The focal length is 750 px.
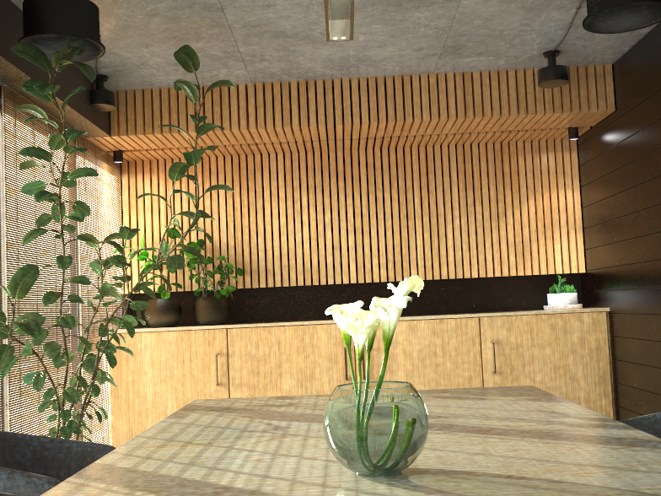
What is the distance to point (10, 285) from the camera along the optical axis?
4.65 meters

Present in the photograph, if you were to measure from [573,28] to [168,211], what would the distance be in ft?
14.4

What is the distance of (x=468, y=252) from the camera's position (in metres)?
7.90

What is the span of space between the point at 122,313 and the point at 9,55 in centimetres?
358

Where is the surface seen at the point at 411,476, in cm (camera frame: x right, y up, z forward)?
(22, -61, 200)

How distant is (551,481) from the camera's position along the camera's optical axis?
1882 millimetres

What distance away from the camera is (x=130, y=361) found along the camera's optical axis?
727 cm

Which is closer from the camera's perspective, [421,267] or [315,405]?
[315,405]

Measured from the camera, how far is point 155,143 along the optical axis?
736cm

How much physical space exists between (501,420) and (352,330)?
3.56 ft

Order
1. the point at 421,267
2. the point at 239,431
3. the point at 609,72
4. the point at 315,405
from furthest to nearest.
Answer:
the point at 421,267 > the point at 609,72 > the point at 315,405 > the point at 239,431

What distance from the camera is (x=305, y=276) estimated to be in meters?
7.91

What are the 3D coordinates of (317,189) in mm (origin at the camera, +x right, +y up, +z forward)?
(-140, 624, 7982)

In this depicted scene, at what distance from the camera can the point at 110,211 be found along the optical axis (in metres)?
7.59

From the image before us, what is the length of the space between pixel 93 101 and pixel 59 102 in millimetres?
634

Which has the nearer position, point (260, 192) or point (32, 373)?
point (32, 373)

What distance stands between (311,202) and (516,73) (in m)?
2.45

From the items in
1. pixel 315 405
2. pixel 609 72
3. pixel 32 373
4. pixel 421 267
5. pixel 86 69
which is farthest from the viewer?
pixel 421 267

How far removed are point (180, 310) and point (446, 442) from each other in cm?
547

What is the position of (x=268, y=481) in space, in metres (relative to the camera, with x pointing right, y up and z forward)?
(-0.17, -0.63, 2.02)

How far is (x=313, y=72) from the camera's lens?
6.72 m

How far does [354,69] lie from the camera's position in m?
6.68

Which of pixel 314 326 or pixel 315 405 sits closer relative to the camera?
pixel 315 405
